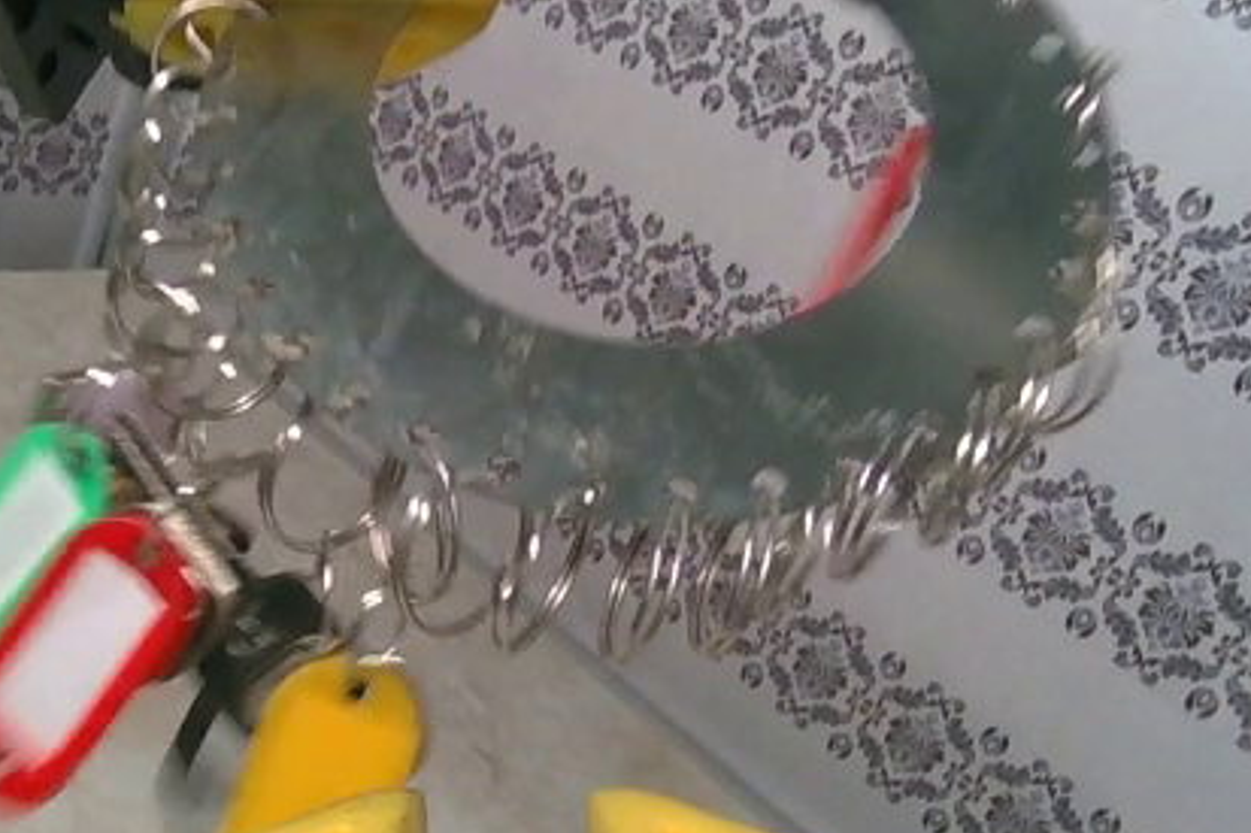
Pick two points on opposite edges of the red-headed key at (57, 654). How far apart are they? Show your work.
Real size ≈ 2.0 cm
Edge pixels: (13, 614), (118, 710)
Apparent size = √((118 - 13)² + (710 - 614)²) = 142 px
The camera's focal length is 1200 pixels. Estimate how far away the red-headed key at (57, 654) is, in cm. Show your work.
Depth = focal length × real size / apparent size = 1200 × 2.0 / 142 = 16.9 cm
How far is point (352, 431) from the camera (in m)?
0.158
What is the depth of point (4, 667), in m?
0.167
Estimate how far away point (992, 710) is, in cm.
59.2
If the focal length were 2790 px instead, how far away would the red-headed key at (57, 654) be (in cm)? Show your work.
Depth = focal length × real size / apparent size = 2790 × 2.0 / 142 = 39.3 cm
